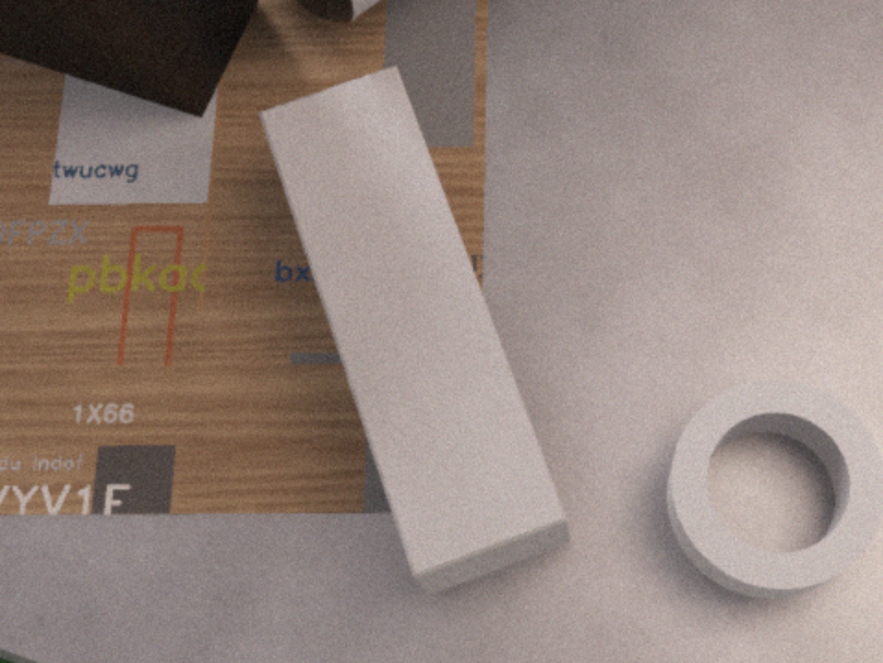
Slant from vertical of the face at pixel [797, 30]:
90°
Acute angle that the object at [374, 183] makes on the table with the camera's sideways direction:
71°
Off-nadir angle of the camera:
19°
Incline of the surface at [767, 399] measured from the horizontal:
0°
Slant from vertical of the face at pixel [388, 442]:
90°
